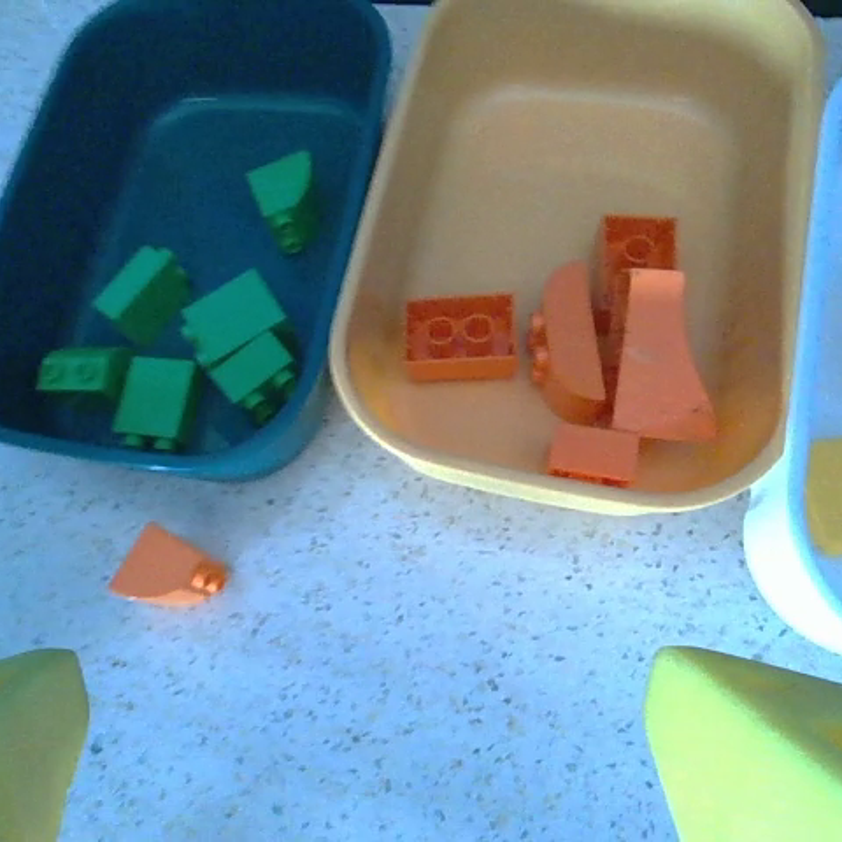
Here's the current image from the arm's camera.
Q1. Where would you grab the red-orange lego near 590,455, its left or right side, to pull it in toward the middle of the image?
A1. left

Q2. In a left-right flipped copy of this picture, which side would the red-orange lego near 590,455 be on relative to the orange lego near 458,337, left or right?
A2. left

